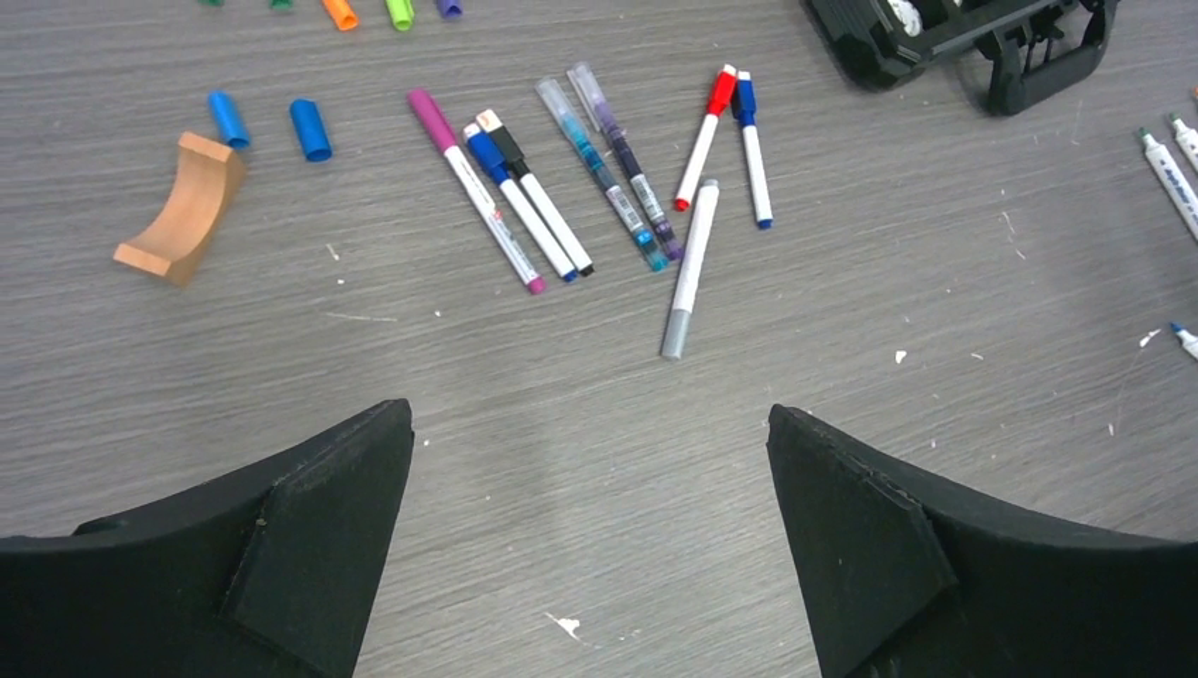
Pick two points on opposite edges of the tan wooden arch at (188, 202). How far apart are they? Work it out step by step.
True size ≈ 7.6 cm
Endpoints: (148, 273), (223, 143)
Size in pixels = √((223 - 148)² + (273 - 143)²) = 150 px
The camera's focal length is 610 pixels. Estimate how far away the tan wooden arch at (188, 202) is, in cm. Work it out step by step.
Depth = focal length · true size / size in pixels = 610 · 7.6 / 150 = 30.9 cm
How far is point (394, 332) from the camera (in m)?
0.342
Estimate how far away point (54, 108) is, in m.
0.322
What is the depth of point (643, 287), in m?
0.382
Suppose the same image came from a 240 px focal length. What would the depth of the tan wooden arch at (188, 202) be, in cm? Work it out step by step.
Depth = focal length · true size / size in pixels = 240 · 7.6 / 150 = 12.2 cm
